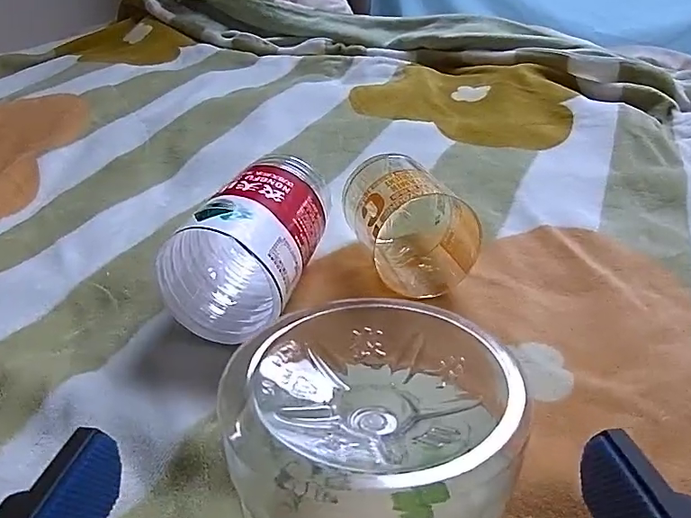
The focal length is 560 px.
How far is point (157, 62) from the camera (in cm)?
67.4
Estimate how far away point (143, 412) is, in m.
0.222
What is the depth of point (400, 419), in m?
0.102
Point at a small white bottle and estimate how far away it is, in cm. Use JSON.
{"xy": [228, 271], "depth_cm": 24.2}
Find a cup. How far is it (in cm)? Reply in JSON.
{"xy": [417, 230], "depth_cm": 28.3}
